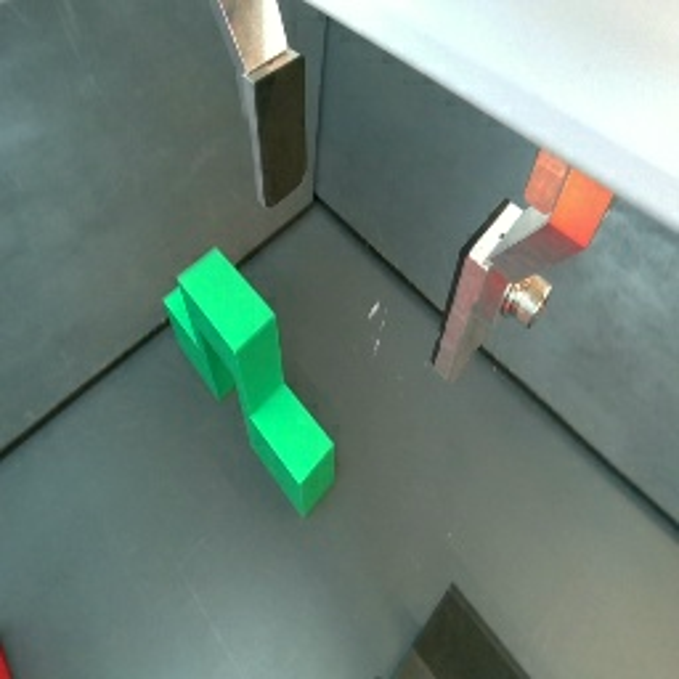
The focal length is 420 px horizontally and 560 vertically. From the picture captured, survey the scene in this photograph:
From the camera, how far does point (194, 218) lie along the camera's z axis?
1.216 ft

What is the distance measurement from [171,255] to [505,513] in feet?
1.015

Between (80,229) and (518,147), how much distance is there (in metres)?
0.347

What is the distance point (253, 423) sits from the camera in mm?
278

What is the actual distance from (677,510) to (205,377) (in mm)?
349

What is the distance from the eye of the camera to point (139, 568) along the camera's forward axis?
0.274 meters

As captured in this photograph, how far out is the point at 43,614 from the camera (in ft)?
0.858

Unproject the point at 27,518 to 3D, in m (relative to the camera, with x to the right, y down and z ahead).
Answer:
(-0.214, 0.093, 0.289)

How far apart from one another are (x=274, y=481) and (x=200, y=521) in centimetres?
5.5

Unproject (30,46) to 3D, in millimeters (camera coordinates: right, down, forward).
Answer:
(-221, -164, 303)

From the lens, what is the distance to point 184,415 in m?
0.328

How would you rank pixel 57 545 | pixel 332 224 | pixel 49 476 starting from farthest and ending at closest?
pixel 332 224, pixel 49 476, pixel 57 545

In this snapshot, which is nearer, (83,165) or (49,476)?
(49,476)

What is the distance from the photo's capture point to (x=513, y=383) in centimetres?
34.4

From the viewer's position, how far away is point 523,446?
318 millimetres

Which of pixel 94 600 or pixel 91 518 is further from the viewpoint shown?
pixel 91 518

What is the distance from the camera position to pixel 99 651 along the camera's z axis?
0.252m

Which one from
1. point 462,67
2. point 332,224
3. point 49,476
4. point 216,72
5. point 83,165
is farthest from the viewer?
point 332,224

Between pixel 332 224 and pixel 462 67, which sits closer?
pixel 462 67

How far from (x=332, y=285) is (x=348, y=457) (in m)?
0.133

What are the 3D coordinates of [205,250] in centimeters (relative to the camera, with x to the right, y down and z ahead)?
(-11.4, -6.3, 37.7)

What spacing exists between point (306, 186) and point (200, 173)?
10.8cm

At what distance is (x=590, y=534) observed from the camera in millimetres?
287
